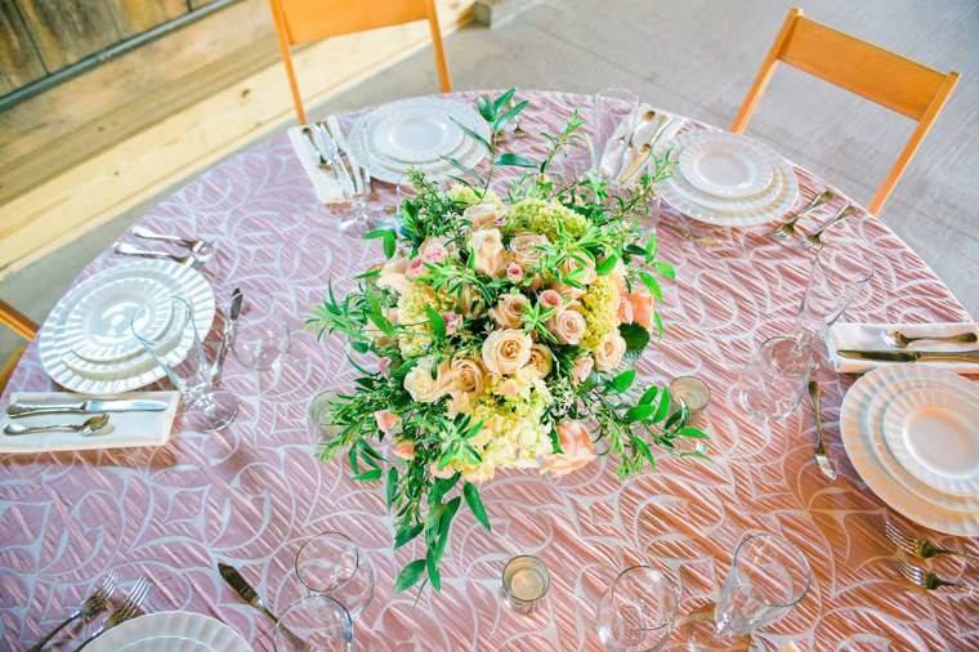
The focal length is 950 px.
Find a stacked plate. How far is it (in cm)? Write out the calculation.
Pixel: (107, 318)
Edges: (44, 369), (206, 280)
Size in the image = sqrt((206 - 44)^2 + (369 - 280)^2) = 185 px
Physical size: about 27.0 cm
Depth = focal length * physical size / size in the image = 950 * 27.0 / 185 = 138.6 cm
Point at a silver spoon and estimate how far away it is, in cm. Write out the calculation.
Pixel: (907, 340)
Edges: (888, 339), (978, 338)
Size in the image = sqrt((978 - 888)^2 + (339 - 338)^2) = 90 px
Physical size: about 13.0 cm
Depth = focal length * physical size / size in the image = 950 * 13.0 / 90 = 137.2 cm
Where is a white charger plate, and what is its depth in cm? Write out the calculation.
Pixel: (138, 361)
Edges: (48, 373), (208, 282)
Size in the image = sqrt((208 - 48)^2 + (373 - 282)^2) = 184 px
Physical size: about 26.3 cm
Depth = focal length * physical size / size in the image = 950 * 26.3 / 184 = 135.8 cm
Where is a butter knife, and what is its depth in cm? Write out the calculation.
Pixel: (85, 407)
Edges: (7, 410), (166, 405)
Size in the image = sqrt((166 - 7)^2 + (410 - 405)^2) = 159 px
Physical size: about 21.9 cm
Depth = focal length * physical size / size in the image = 950 * 21.9 / 159 = 130.8 cm
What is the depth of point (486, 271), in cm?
105.3
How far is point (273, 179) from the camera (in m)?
1.58
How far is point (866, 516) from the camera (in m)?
1.23
